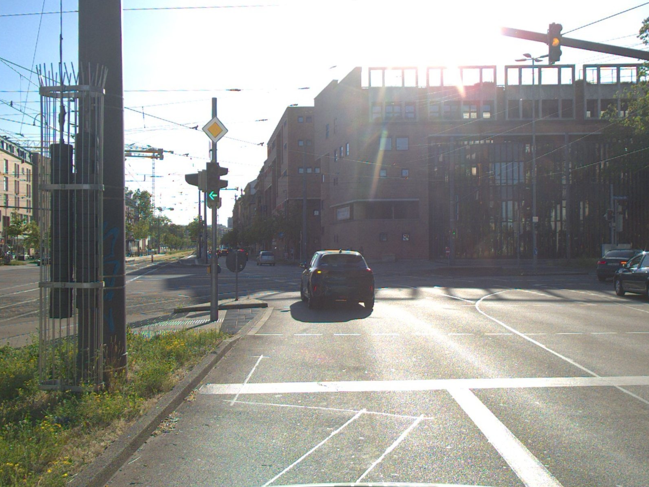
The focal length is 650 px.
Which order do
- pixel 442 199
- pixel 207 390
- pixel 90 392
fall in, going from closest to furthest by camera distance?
pixel 90 392, pixel 207 390, pixel 442 199

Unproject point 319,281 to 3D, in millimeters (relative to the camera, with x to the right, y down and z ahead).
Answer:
(-136, 906, 16237)

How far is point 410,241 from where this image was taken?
70.3 meters

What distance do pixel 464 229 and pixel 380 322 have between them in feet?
186

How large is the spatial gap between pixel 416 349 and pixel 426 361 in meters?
1.08

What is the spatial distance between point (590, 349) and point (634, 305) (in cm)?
881

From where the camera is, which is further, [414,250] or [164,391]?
[414,250]

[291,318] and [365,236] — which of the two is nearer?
[291,318]

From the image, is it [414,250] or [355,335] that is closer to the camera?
[355,335]

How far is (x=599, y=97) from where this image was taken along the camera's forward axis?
6920 cm

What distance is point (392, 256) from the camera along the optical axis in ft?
226

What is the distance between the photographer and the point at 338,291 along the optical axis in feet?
53.2

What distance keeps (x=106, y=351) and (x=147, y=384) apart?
0.57m

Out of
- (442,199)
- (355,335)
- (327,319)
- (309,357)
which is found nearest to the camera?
(309,357)

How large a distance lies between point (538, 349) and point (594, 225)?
6186 cm

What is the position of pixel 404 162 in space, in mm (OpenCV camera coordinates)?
(8670, -8315, 70356)

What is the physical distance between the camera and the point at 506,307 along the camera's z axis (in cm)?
1698

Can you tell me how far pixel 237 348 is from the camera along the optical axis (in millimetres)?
9907

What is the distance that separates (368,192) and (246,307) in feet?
178

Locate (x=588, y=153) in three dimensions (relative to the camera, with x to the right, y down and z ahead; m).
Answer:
(27.16, -8.82, 66.35)

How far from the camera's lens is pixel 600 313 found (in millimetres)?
15326

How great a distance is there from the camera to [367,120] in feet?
236

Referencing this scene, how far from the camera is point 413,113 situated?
240 ft
